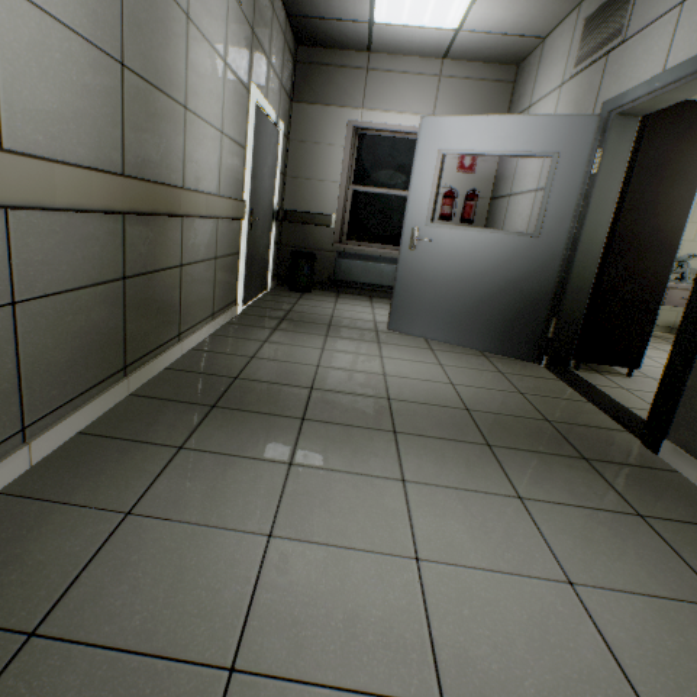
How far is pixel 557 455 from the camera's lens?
2528mm

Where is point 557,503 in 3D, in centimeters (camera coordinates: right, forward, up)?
(88, 205, -67)

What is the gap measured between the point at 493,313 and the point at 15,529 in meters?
3.96

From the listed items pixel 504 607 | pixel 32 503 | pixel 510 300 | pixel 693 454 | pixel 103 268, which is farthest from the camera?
pixel 510 300

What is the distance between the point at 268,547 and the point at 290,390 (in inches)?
57.8

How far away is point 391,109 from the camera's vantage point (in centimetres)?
670

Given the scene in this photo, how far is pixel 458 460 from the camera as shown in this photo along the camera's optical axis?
2.31 meters

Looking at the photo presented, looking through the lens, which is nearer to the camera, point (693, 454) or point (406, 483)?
point (406, 483)

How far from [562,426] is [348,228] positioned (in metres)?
5.04

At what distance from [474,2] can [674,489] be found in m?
4.90

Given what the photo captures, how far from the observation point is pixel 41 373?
1735mm

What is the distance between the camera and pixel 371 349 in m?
4.15

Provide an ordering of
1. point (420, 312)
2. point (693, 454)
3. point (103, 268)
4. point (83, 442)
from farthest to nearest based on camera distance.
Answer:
point (420, 312) → point (693, 454) → point (103, 268) → point (83, 442)

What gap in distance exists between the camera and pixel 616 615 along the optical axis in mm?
1458

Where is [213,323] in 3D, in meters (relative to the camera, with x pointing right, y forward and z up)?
(-1.20, 4.01, 0.21)

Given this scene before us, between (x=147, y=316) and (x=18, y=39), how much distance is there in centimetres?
147

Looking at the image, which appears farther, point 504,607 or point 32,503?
point 32,503

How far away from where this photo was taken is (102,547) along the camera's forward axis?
1365 mm

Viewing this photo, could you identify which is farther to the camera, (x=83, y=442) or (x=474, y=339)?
(x=474, y=339)

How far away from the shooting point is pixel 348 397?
2924 mm

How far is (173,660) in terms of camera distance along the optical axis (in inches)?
41.6

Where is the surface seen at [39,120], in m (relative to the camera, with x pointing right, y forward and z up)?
(-1.09, 1.58, 0.80)

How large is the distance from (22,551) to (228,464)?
2.63ft
